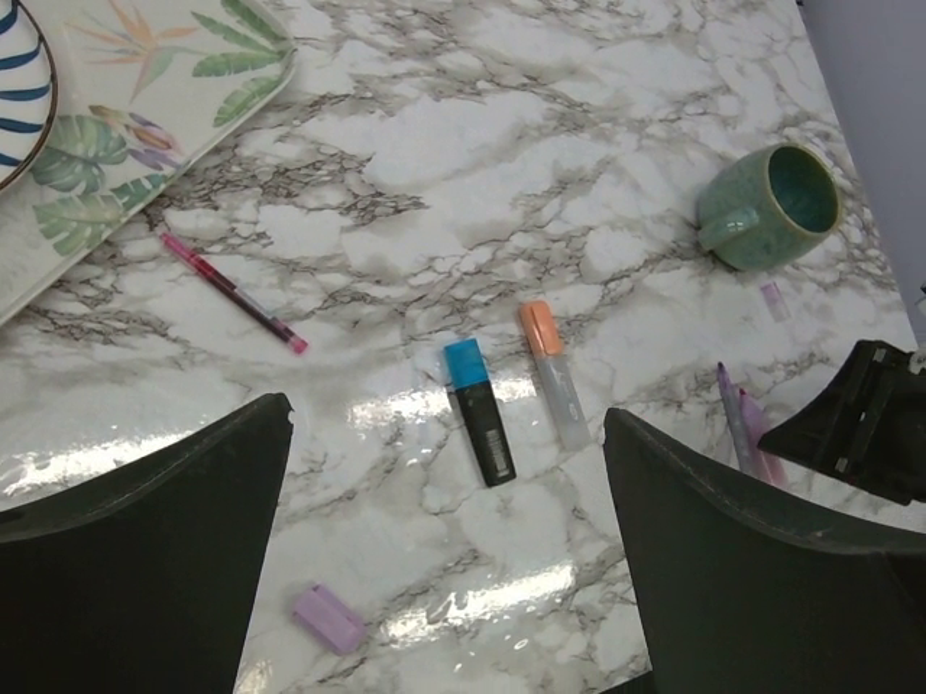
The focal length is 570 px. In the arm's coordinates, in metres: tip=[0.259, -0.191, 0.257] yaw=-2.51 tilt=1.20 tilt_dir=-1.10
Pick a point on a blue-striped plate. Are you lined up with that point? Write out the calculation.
Blue-striped plate: at (26, 68)
Going straight down, the gripper lands at: (316, 486)
Offset right in the picture ≈ -0.194 m
Offset up in the picture ≈ 0.240 m
Picture right, in the arm's axes = (cos(yaw), sin(yaw)) = (cos(-2.51), sin(-2.51)) = (-0.807, -0.590)
Picture up, in the arm's axes = (-sin(yaw), cos(yaw)) = (0.590, -0.807)
Move = offset right × picture right + offset up × picture up = -0.194 × (-0.807, -0.590) + 0.240 × (0.590, -0.807) = (0.298, -0.079) m
New position = tip + move = (0.259, -0.191) + (0.298, -0.079) = (0.557, -0.270) m
Length of the move = √(0.298² + (-0.079)²) = 0.308 m
Lined up (within 0.02 m)? 0.308 ≥ 0.02, so no
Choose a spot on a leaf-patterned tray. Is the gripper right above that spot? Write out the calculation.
Leaf-patterned tray: at (159, 75)
Going straight down, the gripper lands at: (316, 486)
Offset right in the picture ≈ -0.128 m
Offset up in the picture ≈ 0.269 m
Picture right, in the arm's axes = (cos(yaw), sin(yaw)) = (cos(-2.51), sin(-2.51)) = (-0.807, -0.590)
Picture up, in the arm's axes = (-sin(yaw), cos(yaw)) = (0.590, -0.807)
Move = offset right × picture right + offset up × picture up = -0.128 × (-0.807, -0.590) + 0.269 × (0.590, -0.807) = (0.262, -0.142) m
New position = tip + move = (0.259, -0.191) + (0.262, -0.142) = (0.521, -0.333) m
Length of the move = √(0.262² + (-0.142)²) = 0.298 m
Lined up (within 0.02 m)? 0.298 ≥ 0.02, so no
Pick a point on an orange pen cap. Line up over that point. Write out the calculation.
Orange pen cap: at (538, 321)
Going straight down, the gripper lands at: (316, 486)
Offset right in the picture ≈ 0.155 m
Offset up in the picture ≈ 0.125 m
Picture right, in the arm's axes = (cos(yaw), sin(yaw)) = (cos(-2.51), sin(-2.51)) = (-0.807, -0.590)
Picture up, in the arm's axes = (-sin(yaw), cos(yaw)) = (0.590, -0.807)
Move = offset right × picture right + offset up × picture up = 0.155 × (-0.807, -0.590) + 0.125 × (0.590, -0.807) = (-0.051, -0.192) m
New position = tip + move = (0.259, -0.191) + (-0.051, -0.192) = (0.208, -0.383) m
Length of the move = √((-0.051)² + (-0.192)²) = 0.199 m
Already lined up (within 0.02 m)? 0.199 ≥ 0.02, so no
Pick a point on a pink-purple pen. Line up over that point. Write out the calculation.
Pink-purple pen: at (197, 263)
Going straight down, the gripper lands at: (316, 486)
Offset right in the picture ≈ -0.087 m
Offset up in the picture ≈ 0.135 m
Picture right, in the arm's axes = (cos(yaw), sin(yaw)) = (cos(-2.51), sin(-2.51)) = (-0.807, -0.590)
Picture up, in the arm's axes = (-sin(yaw), cos(yaw)) = (0.590, -0.807)
Move = offset right × picture right + offset up × picture up = -0.087 × (-0.807, -0.590) + 0.135 × (0.590, -0.807) = (0.150, -0.058) m
New position = tip + move = (0.259, -0.191) + (0.150, -0.058) = (0.409, -0.249) m
Length of the move = √(0.150² + (-0.058)²) = 0.161 m
Already lined up (within 0.02 m)? 0.161 ≥ 0.02, so no
